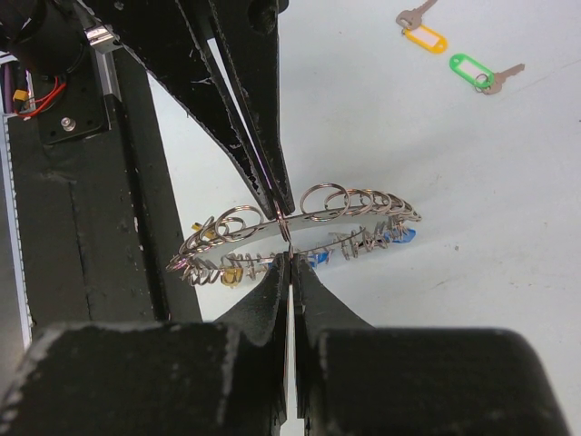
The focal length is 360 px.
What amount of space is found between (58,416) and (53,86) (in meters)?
0.454

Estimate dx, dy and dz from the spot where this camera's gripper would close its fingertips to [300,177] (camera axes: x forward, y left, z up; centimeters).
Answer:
(20.6, -0.8, 6.0)

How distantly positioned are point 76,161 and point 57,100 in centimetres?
7.4

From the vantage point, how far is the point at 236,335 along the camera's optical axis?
0.036 m

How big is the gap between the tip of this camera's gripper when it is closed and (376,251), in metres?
0.203

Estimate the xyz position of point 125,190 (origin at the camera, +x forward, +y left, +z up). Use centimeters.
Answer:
(36.0, 17.2, 3.1)

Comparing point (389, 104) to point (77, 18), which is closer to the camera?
point (389, 104)

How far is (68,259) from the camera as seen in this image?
1.142ft

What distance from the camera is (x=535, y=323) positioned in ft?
1.036

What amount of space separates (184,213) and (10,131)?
0.709 ft

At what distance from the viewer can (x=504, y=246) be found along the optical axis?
13.03 inches

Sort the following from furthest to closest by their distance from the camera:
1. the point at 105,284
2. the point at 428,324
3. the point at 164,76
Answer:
the point at 105,284 → the point at 428,324 → the point at 164,76

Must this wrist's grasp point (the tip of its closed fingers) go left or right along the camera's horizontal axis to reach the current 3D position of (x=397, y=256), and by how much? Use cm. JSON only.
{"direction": "right", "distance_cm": 9.8}

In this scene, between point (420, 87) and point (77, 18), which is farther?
point (77, 18)

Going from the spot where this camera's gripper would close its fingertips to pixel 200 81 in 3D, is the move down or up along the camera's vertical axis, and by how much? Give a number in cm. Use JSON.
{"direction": "up", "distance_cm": 5.8}

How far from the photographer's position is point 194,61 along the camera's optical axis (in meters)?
0.102

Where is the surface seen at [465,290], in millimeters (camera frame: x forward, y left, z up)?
(325, -157, -64)

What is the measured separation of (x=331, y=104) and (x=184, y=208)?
18.5 centimetres

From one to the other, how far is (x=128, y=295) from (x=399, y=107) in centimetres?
32.9

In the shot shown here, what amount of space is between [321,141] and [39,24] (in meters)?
0.282

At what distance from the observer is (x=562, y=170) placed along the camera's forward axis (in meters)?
0.342

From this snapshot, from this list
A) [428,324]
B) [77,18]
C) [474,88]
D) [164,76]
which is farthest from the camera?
[77,18]

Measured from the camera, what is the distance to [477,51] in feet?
1.221

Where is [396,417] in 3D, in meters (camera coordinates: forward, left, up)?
(0.030, -0.009, -0.017)

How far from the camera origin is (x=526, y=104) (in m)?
0.357

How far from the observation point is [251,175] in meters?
0.136

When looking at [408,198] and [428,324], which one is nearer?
[428,324]
